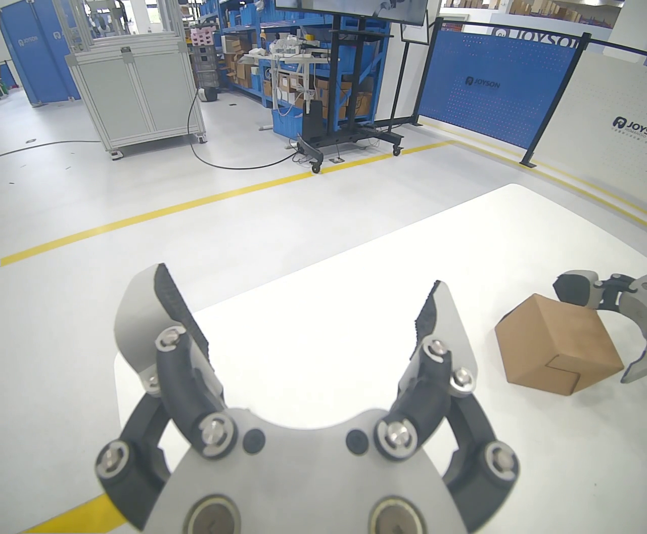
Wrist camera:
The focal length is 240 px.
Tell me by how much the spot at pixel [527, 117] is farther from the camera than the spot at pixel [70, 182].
0.35 meters
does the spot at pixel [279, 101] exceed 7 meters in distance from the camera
no
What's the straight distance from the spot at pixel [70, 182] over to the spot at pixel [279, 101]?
2.43 meters
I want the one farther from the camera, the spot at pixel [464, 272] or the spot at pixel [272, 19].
the spot at pixel [272, 19]
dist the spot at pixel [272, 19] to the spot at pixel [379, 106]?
1.78 meters
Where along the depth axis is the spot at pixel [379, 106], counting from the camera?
2.90 meters
